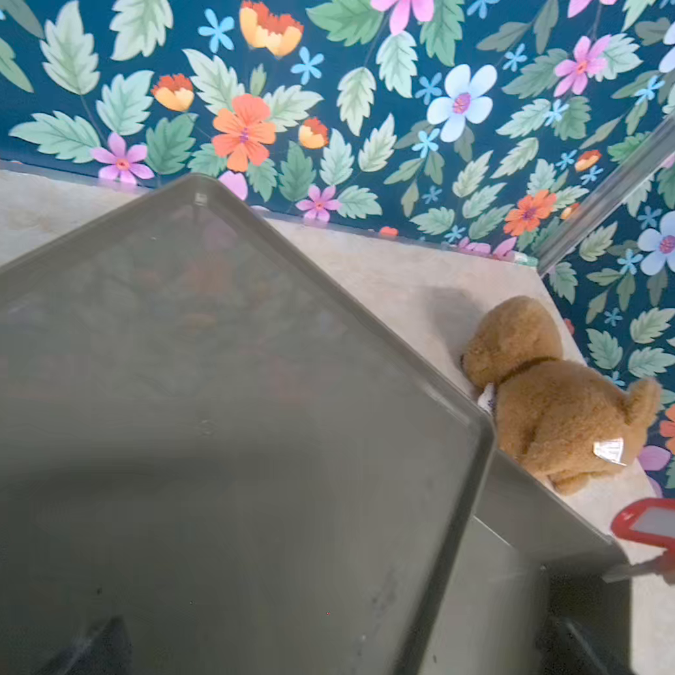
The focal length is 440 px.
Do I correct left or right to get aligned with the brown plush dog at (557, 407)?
right

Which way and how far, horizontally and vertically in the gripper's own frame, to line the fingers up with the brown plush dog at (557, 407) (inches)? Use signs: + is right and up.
9.1, -5.3

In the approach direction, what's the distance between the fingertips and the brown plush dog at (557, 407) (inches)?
13.7

